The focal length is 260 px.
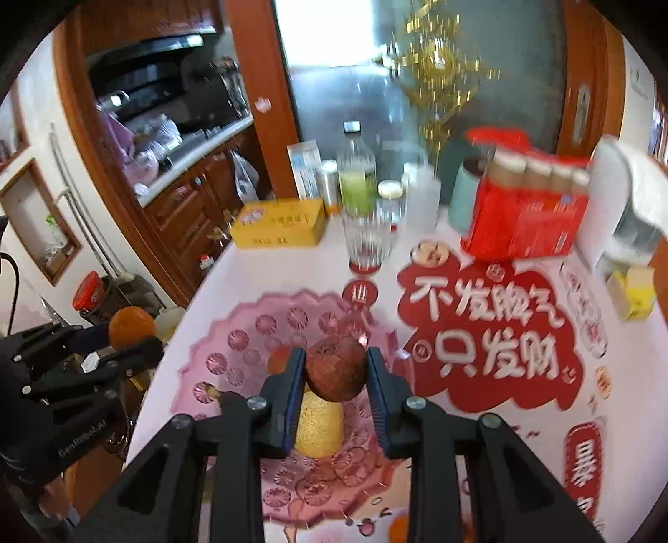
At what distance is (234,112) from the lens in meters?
1.509

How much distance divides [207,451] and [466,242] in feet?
1.558

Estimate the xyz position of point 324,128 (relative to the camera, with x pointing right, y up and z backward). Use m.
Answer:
(-0.023, 0.347, -0.478)

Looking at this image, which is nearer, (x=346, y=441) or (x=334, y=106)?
(x=346, y=441)

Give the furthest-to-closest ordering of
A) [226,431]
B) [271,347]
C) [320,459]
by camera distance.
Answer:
[271,347] → [320,459] → [226,431]

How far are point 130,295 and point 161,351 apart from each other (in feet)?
4.355

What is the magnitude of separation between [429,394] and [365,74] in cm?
56.7

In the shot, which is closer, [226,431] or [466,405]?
[226,431]

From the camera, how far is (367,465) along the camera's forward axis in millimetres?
201

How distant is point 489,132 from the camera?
0.917 ft

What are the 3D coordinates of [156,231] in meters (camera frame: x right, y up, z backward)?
(-0.814, 0.255, -0.938)

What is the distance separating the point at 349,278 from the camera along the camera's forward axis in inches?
16.59

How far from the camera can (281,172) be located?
0.550 m

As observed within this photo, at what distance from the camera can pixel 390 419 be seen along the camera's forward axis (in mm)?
72

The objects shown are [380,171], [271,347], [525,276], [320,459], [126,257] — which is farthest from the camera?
[126,257]

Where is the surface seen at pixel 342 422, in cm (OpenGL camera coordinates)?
(0.8, -13.4, -22.8)

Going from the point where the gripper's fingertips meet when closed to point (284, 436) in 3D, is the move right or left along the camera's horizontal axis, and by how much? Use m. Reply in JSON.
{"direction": "left", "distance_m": 0.017}

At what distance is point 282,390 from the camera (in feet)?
0.290

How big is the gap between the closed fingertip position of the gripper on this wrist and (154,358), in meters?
0.121

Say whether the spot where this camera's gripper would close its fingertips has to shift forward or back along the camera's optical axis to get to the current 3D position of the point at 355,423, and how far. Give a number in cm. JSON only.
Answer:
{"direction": "forward", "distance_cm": 12.9}

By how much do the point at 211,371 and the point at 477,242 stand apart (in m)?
0.458

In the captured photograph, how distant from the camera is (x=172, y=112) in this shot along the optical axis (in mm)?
1323

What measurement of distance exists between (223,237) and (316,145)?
3.513 ft

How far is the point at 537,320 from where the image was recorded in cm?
31.5

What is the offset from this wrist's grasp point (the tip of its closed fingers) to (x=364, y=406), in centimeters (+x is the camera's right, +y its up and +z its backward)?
(3.3, -9.8, -13.8)

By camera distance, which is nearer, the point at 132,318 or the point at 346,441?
the point at 132,318

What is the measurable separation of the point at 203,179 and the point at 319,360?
154.0 cm
